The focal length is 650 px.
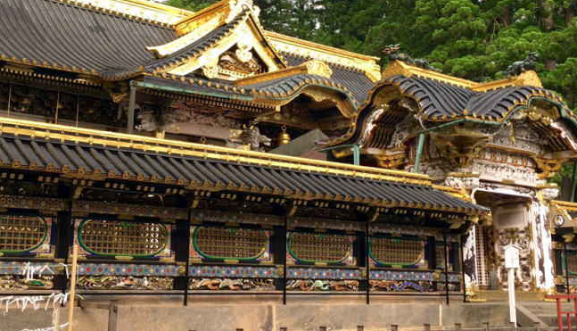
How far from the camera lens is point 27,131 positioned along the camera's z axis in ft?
34.6

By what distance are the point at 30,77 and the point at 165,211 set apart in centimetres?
733

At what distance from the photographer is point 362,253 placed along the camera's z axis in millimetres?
14276

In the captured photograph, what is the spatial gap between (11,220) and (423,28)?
27.8m

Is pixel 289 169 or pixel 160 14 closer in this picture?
pixel 289 169

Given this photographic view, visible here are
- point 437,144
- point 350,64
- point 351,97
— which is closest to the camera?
point 437,144

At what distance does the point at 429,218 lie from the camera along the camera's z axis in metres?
15.4

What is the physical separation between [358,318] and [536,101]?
8.38 meters

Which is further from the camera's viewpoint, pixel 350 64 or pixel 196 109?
pixel 350 64

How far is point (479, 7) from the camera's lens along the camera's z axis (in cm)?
3423

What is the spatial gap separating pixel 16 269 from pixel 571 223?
604 inches

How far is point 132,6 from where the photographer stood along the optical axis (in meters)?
24.0

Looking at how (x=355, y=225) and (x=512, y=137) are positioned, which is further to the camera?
(x=512, y=137)

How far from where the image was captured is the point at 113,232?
37.0 feet

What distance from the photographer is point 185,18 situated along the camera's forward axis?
24.7m

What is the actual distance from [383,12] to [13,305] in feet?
120

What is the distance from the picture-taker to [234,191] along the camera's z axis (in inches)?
461

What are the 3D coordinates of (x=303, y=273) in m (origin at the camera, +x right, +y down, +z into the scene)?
(0.31, 2.21, 13.34)

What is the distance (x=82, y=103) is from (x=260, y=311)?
9.41m

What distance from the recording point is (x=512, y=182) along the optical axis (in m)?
18.4

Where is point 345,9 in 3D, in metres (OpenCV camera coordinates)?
(4.02, -11.03, 46.30)

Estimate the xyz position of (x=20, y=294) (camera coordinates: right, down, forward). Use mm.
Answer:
(-4264, 2054, 10149)

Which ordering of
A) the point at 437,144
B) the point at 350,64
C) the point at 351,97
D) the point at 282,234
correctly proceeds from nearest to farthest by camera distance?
the point at 282,234 → the point at 437,144 → the point at 351,97 → the point at 350,64
